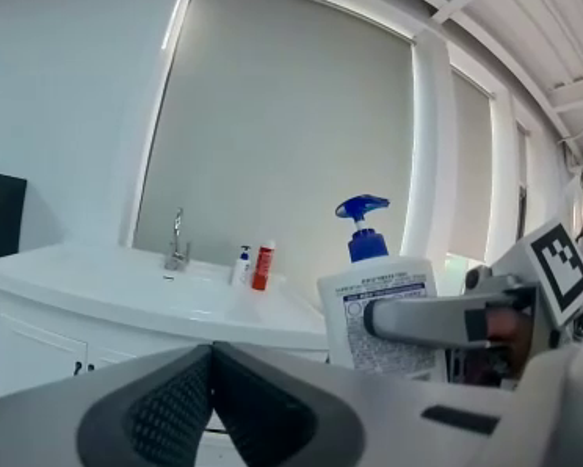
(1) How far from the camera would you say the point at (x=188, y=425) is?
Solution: The camera is 7.6 cm from the point at (x=188, y=425).
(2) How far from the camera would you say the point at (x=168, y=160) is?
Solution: The camera is 100.7 cm from the point at (x=168, y=160).
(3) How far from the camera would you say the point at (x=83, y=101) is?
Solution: The camera is 70.1 cm from the point at (x=83, y=101).
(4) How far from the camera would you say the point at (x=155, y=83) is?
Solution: The camera is 87.8 cm from the point at (x=155, y=83).
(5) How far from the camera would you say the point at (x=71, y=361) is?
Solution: The camera is 39.6 cm from the point at (x=71, y=361).
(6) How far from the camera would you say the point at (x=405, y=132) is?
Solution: The camera is 155.0 cm from the point at (x=405, y=132).
